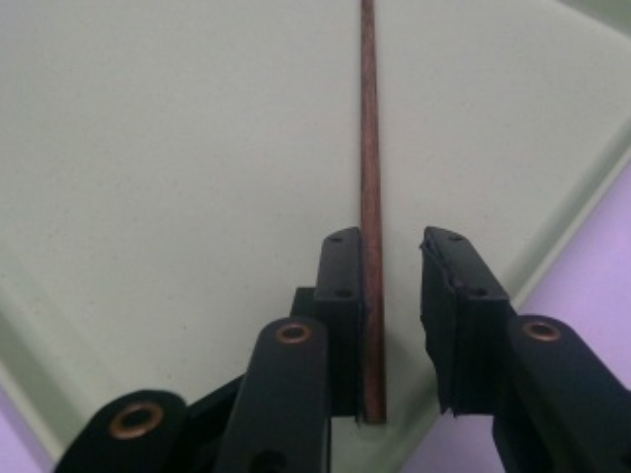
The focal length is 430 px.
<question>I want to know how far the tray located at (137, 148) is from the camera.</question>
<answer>About 159 mm</answer>
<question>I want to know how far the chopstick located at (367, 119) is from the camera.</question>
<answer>About 162 mm</answer>
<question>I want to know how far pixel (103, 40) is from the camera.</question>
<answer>About 190 mm</answer>
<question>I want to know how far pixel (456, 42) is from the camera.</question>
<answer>About 185 mm</answer>
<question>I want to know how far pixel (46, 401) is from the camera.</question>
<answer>About 114 mm</answer>
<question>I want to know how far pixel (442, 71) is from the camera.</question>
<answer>About 176 mm</answer>
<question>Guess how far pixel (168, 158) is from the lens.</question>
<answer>About 156 mm</answer>
